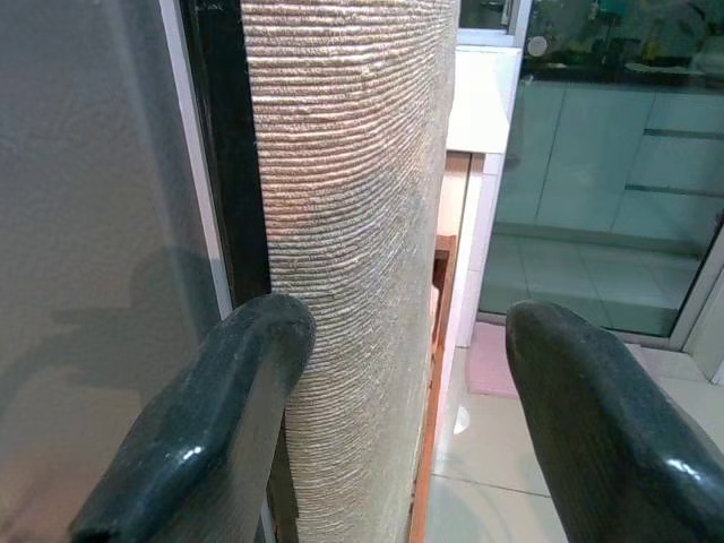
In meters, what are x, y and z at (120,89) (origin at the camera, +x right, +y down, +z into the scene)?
(-0.048, -0.036, 0.089)

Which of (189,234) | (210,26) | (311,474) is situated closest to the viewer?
(210,26)

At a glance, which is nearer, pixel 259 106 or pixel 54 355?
pixel 259 106

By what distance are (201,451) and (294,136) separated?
0.06 m

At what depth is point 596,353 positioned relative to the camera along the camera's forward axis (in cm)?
7.2

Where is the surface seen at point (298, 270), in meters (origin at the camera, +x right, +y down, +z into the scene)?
(-0.017, 0.000, 0.111)

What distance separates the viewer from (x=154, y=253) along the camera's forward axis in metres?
0.11

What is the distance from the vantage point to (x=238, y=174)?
0.316ft

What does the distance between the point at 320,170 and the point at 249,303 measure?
3.3cm

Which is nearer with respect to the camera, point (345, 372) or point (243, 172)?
point (243, 172)

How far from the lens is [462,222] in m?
0.68

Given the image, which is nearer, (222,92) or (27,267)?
(222,92)

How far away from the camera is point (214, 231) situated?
0.11 m

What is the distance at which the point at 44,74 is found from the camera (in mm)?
90

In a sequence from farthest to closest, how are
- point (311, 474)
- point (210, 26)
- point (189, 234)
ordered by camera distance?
point (311, 474), point (189, 234), point (210, 26)

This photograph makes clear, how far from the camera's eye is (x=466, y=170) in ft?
2.09

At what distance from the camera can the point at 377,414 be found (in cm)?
14.4

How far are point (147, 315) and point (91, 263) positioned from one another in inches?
0.76

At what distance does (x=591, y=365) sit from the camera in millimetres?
70

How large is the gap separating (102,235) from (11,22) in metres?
0.05

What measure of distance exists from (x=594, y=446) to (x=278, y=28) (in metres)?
0.09

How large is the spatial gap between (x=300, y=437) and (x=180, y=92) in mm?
98

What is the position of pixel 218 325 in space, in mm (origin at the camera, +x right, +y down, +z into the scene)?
(-26, 9, 81)
